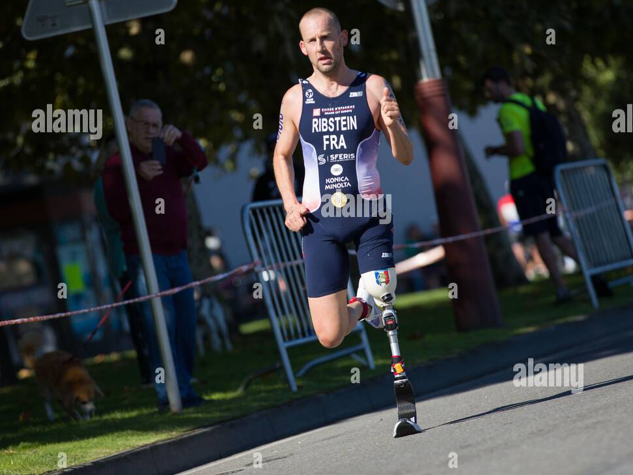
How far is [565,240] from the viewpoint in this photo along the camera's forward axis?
25.8 m

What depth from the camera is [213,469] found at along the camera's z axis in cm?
1408

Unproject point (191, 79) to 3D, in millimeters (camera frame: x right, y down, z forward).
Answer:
(-1740, -2187, 33658)

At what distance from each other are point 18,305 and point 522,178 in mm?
28083

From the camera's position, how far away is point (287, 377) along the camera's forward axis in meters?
18.7

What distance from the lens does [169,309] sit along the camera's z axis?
18192 millimetres

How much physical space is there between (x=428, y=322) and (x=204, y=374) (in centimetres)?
593

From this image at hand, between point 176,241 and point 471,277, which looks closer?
point 176,241

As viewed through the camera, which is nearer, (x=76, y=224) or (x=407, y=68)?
(x=407, y=68)

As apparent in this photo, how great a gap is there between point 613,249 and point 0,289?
90.9 ft

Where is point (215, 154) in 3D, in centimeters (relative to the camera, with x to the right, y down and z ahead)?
(-183, -150, 4394)

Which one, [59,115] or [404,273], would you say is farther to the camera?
[404,273]

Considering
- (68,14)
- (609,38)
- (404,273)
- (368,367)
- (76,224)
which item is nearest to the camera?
(68,14)

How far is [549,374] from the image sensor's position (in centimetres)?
1712

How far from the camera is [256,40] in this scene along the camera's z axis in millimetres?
29344

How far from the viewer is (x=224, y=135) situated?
37.8 meters

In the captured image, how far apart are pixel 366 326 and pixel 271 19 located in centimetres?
383

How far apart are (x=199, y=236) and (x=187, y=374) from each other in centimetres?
1631

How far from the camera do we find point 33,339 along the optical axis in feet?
74.1

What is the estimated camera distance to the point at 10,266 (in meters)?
52.0

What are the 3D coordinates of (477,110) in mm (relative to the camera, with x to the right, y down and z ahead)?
(2728, -2159, 41148)

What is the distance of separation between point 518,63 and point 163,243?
1249 cm

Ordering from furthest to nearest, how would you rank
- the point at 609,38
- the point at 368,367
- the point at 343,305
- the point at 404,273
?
1. the point at 404,273
2. the point at 609,38
3. the point at 368,367
4. the point at 343,305
